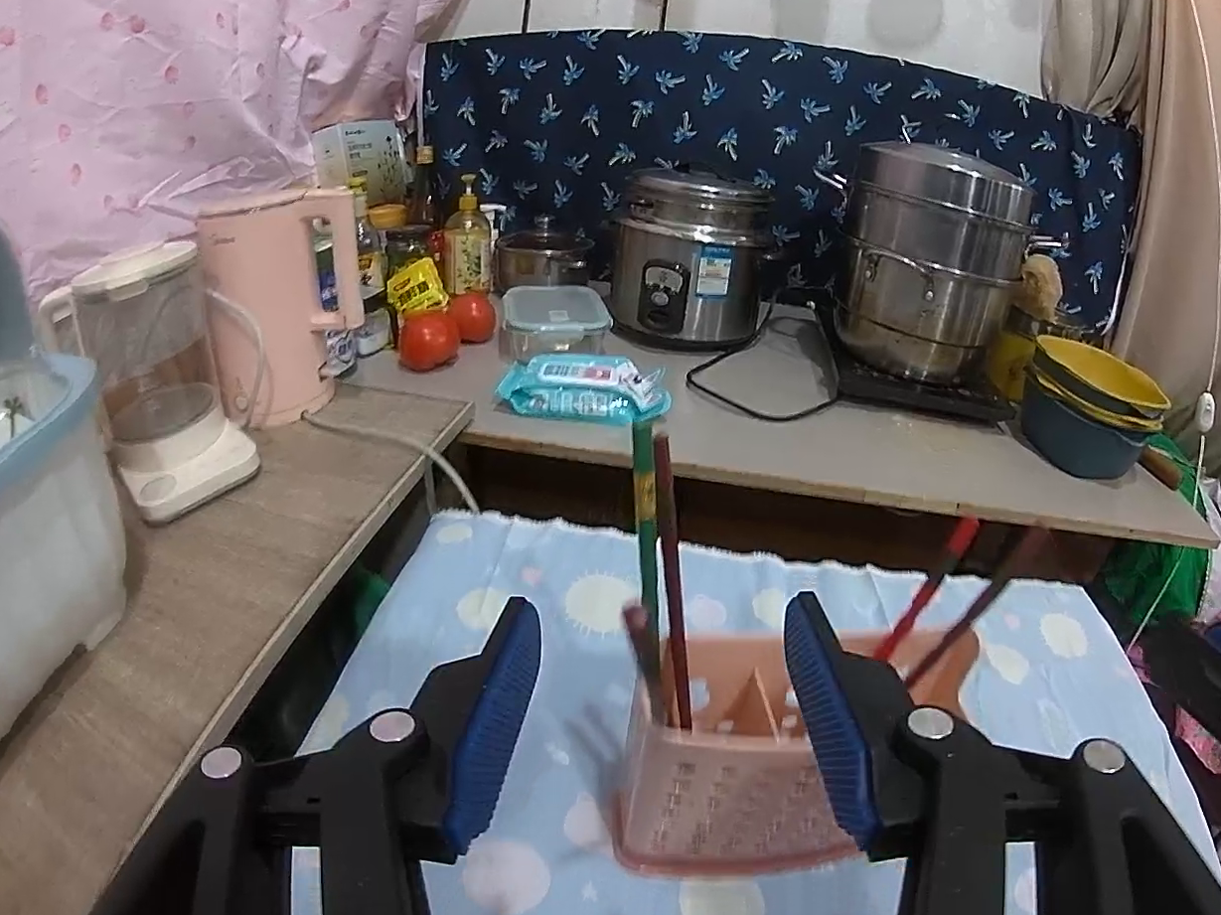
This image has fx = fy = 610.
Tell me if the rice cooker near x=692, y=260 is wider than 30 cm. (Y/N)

N

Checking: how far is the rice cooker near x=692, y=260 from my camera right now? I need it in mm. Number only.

852

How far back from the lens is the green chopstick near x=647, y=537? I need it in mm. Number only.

250

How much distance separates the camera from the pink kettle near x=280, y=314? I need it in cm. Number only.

53.7

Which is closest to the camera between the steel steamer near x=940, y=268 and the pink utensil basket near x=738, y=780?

pink utensil basket

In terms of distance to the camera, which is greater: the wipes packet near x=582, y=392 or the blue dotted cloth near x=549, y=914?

wipes packet

